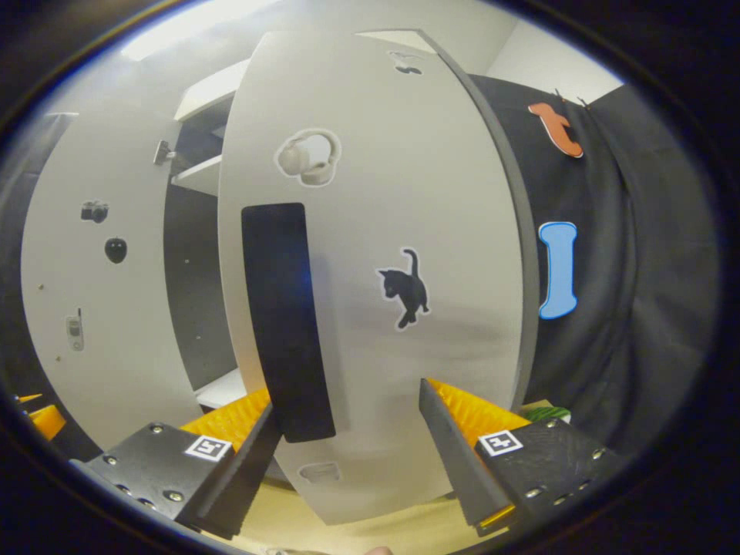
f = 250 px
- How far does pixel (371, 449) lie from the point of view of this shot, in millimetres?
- 149 mm
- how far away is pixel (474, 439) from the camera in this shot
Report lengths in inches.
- 2.9 in
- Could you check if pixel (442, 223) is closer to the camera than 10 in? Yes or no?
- Yes
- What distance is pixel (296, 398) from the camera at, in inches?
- 4.4 in
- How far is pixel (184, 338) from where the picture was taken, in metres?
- 0.312 m
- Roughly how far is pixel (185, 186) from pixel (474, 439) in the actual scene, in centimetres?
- 54.2 cm
